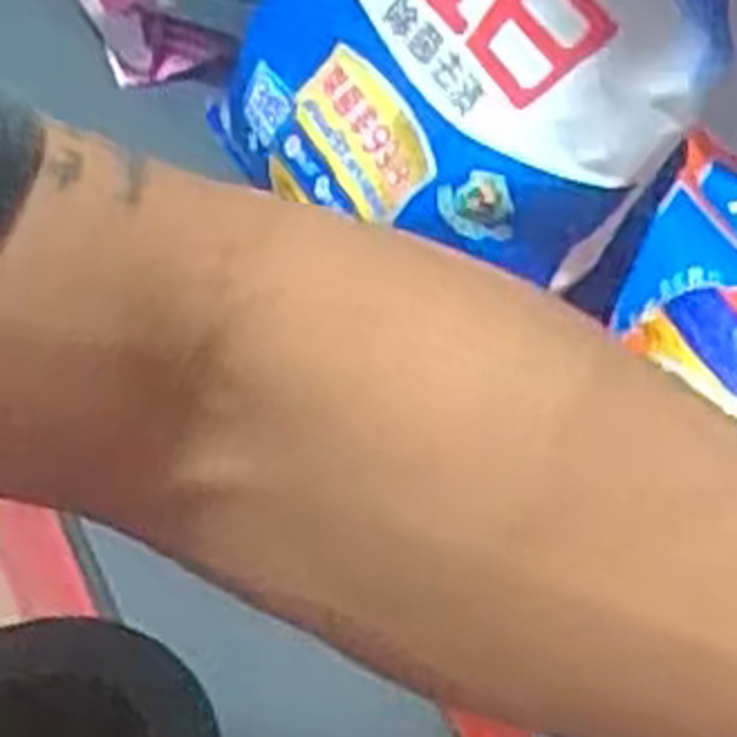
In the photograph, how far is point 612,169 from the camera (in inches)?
21.37

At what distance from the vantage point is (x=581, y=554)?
305 millimetres

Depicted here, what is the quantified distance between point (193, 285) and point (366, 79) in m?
0.348

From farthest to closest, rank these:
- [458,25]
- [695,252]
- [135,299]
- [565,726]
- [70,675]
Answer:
[458,25] > [695,252] > [70,675] > [565,726] > [135,299]

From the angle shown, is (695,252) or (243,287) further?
(695,252)

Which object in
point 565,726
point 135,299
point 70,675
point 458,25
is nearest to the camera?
point 135,299

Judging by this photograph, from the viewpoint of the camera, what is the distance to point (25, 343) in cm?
28.5

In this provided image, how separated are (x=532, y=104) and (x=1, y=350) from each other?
12.65 inches

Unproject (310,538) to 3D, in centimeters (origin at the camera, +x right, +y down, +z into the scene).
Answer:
(-1.2, 3.4, 31.7)

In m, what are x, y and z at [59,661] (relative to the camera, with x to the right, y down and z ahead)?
(-0.078, 0.073, 0.397)

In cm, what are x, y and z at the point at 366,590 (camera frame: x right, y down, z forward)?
(0.0, 4.5, 32.0)

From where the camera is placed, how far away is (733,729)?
316 millimetres

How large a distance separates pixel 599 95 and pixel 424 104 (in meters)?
0.087

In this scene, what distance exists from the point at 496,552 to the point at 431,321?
0.047 m

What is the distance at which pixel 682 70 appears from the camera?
52.8 cm

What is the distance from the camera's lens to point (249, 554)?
0.324m

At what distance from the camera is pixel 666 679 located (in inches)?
12.32

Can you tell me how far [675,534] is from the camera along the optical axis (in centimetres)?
30.6

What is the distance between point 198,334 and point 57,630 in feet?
0.452

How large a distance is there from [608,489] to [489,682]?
0.050 meters

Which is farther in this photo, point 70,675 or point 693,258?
point 693,258

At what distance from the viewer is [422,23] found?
0.610 m

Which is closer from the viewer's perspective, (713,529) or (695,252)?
(713,529)
